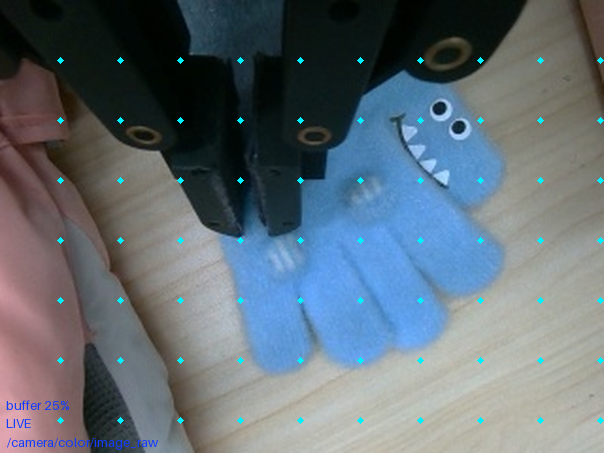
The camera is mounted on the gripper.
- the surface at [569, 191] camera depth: 12.7 centimetres.
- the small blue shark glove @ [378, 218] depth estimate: 12.2 centimetres.
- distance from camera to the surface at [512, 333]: 13.5 centimetres.
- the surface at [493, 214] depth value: 12.6 centimetres.
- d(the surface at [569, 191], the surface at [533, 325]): 4.4 centimetres.
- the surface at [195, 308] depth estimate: 12.1 centimetres.
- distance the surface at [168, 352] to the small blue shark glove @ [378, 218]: 7.5 centimetres.
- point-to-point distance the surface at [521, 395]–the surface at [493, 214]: 6.5 centimetres.
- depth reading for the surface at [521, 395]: 14.1 centimetres.
